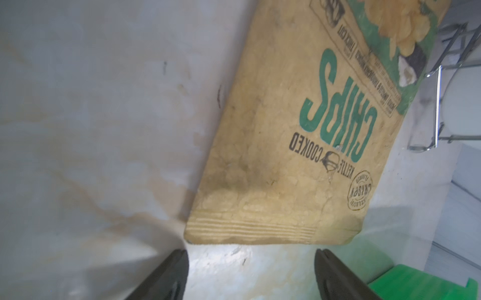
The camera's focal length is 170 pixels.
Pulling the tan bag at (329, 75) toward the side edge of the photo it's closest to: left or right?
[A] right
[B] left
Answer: [A]
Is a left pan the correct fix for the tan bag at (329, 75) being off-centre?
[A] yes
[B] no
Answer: [B]
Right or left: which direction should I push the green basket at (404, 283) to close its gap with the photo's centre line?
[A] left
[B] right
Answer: [A]
